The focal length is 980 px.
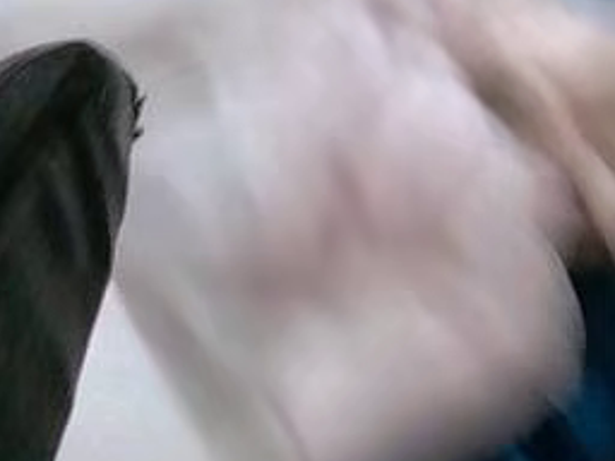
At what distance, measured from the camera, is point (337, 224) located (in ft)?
0.63

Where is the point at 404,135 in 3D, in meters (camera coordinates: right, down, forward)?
(0.020, -0.019, 0.202)

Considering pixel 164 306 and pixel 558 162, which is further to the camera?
pixel 558 162

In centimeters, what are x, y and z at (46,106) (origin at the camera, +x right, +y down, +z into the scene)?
(-2.2, -1.1, 8.7)

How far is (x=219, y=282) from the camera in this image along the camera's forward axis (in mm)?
186

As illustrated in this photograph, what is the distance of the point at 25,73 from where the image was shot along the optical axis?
0.09 metres

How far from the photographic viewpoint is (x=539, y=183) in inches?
9.34

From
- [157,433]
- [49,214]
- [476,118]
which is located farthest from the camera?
[476,118]

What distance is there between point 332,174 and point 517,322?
5.9cm

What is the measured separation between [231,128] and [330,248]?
0.096 feet

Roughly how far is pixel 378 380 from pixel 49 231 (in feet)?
0.40

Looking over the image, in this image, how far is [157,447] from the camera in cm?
18.0

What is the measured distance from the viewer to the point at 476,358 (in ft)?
0.69

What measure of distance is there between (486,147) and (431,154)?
0.064 feet

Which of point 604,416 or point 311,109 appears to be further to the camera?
point 604,416

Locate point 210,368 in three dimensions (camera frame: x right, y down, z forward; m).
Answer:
(-0.017, 0.024, 0.185)

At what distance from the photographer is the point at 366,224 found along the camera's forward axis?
19.5 centimetres

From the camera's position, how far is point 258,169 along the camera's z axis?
0.18 metres

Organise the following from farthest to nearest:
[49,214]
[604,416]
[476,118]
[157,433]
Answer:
1. [604,416]
2. [476,118]
3. [157,433]
4. [49,214]

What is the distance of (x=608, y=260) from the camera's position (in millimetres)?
287

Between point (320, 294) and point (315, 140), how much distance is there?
1.14 inches

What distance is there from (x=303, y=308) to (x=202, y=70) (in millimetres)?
49

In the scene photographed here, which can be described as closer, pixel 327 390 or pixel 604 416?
pixel 327 390
